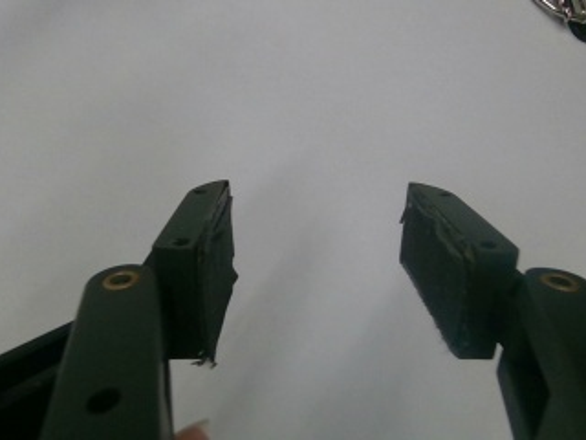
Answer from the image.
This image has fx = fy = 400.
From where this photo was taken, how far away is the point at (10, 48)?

Approximately 17.9 cm

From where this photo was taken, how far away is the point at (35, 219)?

Approximately 15.9 cm

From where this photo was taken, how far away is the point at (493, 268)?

Approximately 7.6 cm

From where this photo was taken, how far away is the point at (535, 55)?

Approximately 21.4 cm

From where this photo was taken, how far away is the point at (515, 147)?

Approximately 19.6 cm

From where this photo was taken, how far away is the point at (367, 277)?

Approximately 16.9 cm

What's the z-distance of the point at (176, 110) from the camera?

Approximately 18.0 cm

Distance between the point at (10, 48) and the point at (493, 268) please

Approximately 21.5 cm

